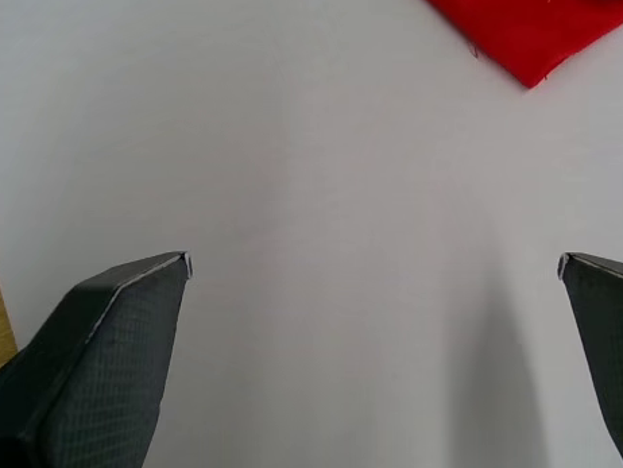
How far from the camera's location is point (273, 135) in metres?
0.135

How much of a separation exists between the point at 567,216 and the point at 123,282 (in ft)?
0.340

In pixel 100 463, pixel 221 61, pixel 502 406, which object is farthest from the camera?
pixel 221 61

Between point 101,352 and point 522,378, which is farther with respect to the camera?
point 522,378

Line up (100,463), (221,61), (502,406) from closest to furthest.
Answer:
(100,463) < (502,406) < (221,61)

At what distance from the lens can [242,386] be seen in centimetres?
10.1

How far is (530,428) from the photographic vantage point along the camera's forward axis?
0.335 feet

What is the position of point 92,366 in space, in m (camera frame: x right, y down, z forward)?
(-0.026, 0.016, 0.065)

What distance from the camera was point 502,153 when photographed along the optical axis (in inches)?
5.31

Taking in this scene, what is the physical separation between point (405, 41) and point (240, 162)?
62 millimetres

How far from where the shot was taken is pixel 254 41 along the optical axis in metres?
0.148

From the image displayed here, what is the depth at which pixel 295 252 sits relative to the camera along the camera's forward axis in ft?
0.392

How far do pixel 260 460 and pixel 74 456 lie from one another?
1.62 inches

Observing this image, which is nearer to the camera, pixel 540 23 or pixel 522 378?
pixel 522 378

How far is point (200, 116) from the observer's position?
13.6 cm

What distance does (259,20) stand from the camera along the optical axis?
15.1 centimetres

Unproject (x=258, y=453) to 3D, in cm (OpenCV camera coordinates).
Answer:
(-0.9, 3.9, 9.6)

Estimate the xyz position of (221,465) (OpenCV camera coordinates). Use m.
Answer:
(-0.015, 0.040, 0.092)

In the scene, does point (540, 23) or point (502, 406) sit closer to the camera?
point (502, 406)

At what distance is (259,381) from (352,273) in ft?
0.103

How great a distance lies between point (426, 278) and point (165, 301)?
57 mm

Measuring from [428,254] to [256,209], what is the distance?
4.1 cm

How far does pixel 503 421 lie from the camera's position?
103 millimetres
